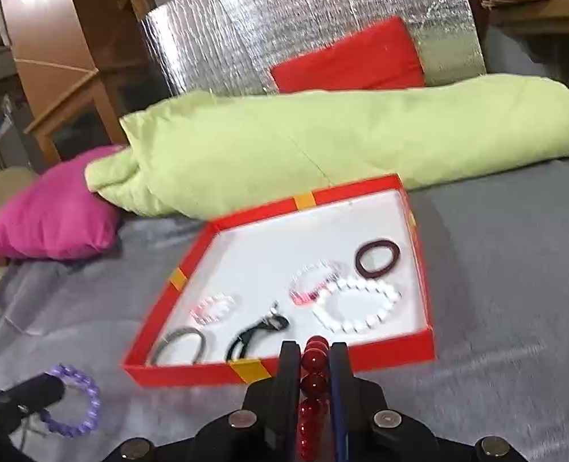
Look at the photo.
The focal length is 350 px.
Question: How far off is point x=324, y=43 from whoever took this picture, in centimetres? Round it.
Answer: 93 cm

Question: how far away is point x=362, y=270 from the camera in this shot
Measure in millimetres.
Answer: 302 mm

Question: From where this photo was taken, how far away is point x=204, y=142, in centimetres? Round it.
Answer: 52 cm

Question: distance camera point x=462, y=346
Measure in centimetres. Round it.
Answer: 20 cm

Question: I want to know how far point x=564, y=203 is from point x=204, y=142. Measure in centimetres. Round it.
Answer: 49 cm

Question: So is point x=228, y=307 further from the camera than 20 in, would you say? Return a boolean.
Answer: False

